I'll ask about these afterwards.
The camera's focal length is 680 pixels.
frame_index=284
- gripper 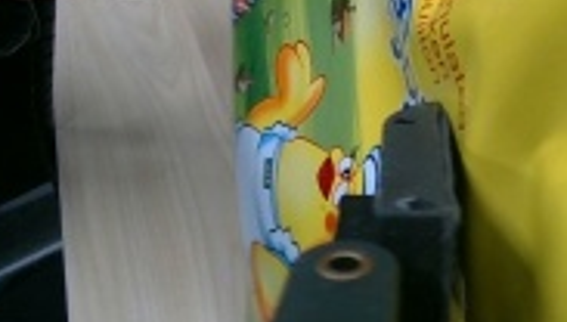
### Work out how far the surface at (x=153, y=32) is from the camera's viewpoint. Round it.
45 cm

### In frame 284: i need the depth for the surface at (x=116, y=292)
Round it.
29 cm

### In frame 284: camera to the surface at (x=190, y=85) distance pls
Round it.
39 cm

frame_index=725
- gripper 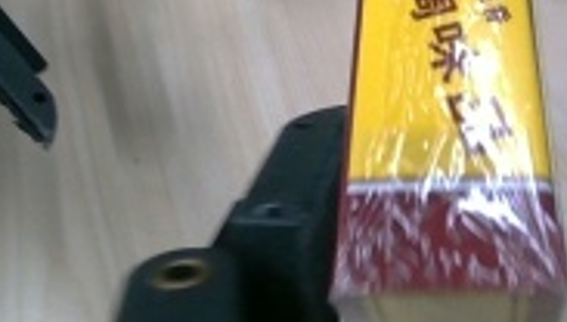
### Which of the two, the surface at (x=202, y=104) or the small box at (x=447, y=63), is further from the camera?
The surface at (x=202, y=104)

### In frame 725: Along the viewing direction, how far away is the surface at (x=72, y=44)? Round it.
27 cm

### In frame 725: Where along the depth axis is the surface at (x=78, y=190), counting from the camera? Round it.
23 cm

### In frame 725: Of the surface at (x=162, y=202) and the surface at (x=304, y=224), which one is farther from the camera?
The surface at (x=162, y=202)

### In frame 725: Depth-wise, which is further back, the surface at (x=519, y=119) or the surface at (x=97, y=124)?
The surface at (x=97, y=124)

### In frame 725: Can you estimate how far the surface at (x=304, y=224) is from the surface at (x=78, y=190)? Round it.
17 cm

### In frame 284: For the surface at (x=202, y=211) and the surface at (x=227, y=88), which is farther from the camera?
The surface at (x=227, y=88)

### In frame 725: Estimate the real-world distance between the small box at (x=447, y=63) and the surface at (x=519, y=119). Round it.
1 cm

